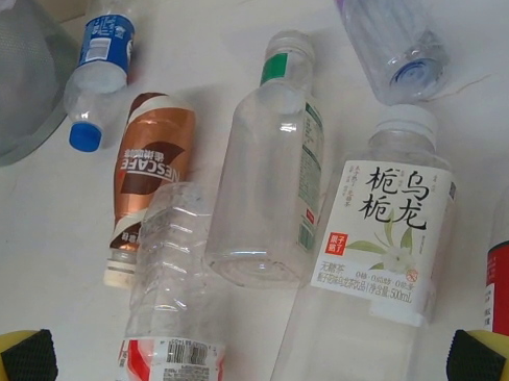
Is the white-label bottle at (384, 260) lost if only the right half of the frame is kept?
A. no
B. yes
A. no
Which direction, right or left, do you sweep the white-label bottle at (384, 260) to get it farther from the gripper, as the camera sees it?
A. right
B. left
A. right
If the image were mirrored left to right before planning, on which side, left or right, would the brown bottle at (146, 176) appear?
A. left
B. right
B. right
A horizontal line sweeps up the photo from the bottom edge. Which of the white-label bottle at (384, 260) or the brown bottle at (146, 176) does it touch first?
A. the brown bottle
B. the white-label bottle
B. the white-label bottle
